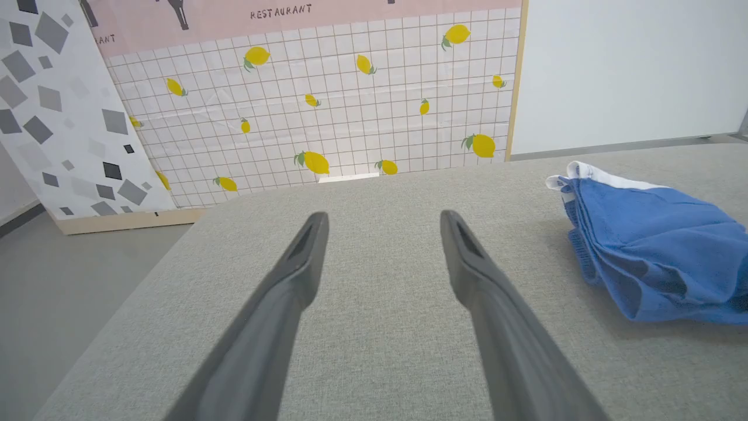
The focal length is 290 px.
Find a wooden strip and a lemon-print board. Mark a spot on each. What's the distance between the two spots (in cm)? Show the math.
Wooden strip: at (512, 117), depth ~ 94.9 cm
Lemon-print board: at (287, 100), depth ~ 90.9 cm
Offset in the image plane ~ 74.3 cm
Depth offset = 94.9 - 90.9 = 4.0 cm
Straight-line distance = sqrt(offset in the image plane**2 + depth offset**2) = sqrt(74.3**2 + 4.0**2) = 74.4 cm
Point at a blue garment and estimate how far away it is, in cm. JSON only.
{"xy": [661, 246], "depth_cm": 21.7}
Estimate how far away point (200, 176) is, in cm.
104.1
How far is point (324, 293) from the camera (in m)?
0.283
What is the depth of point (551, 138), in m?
1.163
